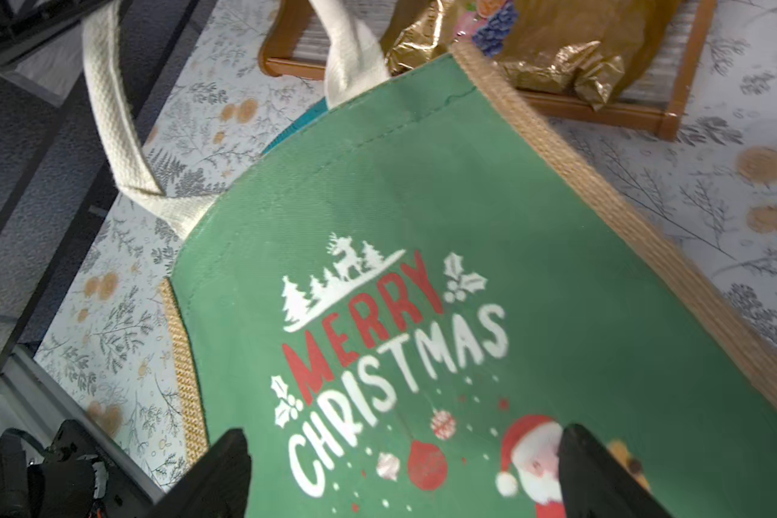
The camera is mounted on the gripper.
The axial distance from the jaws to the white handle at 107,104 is 14.4 cm.
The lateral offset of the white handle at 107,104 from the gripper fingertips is 15.0 cm left.
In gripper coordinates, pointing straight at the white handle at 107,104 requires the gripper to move up.
